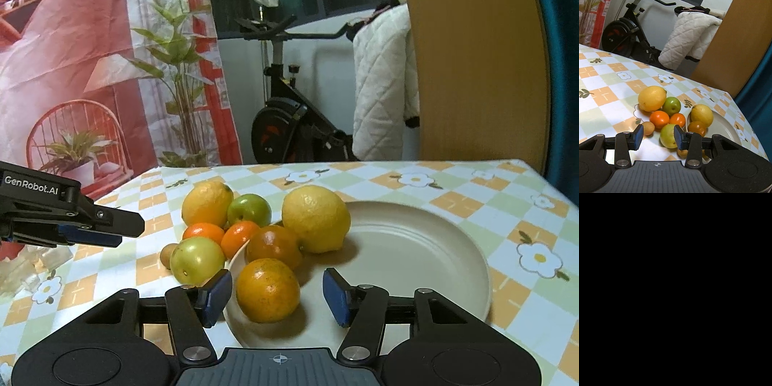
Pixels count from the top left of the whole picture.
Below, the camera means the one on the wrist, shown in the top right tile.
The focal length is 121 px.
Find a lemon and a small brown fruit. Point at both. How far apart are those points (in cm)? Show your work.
Lemon: pixel (652, 98), depth ≈ 24.9 cm
Small brown fruit: pixel (648, 128), depth ≈ 22.0 cm
Difference in the image plane ≈ 5.6 cm
Depth difference = 24.9 - 22.0 = 2.9 cm
Distance = √(difference in the image plane² + depth difference²) = √(5.6² + 2.9²) = 6.3 cm
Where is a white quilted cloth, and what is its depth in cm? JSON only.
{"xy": [686, 38], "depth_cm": 71.6}
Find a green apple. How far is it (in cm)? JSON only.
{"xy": [671, 106], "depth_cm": 27.6}
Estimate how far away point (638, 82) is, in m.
0.359
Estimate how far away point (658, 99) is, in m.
0.253
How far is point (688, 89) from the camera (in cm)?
45.0
